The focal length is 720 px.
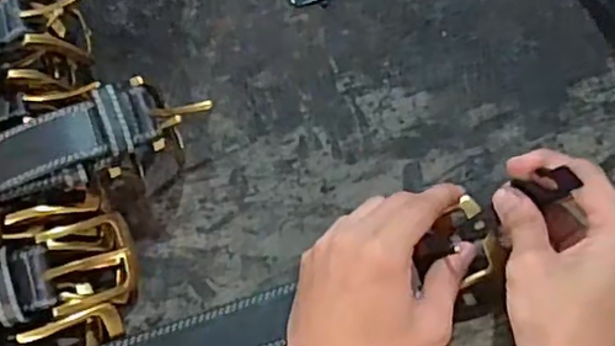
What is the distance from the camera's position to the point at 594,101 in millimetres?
497

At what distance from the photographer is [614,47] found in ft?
1.695

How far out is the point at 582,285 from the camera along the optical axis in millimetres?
357

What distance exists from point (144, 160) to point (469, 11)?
0.252 metres

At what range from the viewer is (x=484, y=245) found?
16.56 inches

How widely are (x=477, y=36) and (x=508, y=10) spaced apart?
0.033 meters

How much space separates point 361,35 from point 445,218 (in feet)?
0.489

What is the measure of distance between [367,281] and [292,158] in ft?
0.399

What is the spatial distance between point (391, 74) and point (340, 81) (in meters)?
0.036

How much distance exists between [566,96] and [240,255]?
245 mm

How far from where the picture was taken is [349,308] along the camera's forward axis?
371 millimetres

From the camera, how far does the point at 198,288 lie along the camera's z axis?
434mm

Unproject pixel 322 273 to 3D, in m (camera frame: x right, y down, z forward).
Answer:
(0.008, 0.053, 0.392)

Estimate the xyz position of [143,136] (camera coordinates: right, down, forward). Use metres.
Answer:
(-0.093, -0.021, 0.401)

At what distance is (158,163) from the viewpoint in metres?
0.453

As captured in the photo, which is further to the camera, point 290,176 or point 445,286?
point 290,176

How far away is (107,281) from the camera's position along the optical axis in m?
0.422

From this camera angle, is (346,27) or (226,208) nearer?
(226,208)

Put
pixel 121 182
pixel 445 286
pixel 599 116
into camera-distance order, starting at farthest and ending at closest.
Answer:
pixel 599 116 → pixel 121 182 → pixel 445 286

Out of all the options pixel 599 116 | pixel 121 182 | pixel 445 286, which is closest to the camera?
pixel 445 286

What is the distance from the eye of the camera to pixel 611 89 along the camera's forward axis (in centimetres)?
50.1

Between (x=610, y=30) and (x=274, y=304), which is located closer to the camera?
(x=274, y=304)

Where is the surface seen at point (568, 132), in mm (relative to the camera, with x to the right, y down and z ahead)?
(171, -27, 487)
